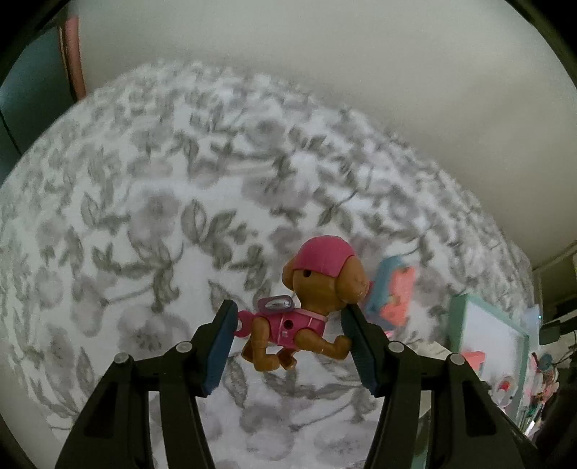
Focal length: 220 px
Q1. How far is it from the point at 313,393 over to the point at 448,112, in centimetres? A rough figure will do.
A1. 52

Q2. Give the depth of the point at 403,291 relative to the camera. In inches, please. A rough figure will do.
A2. 7

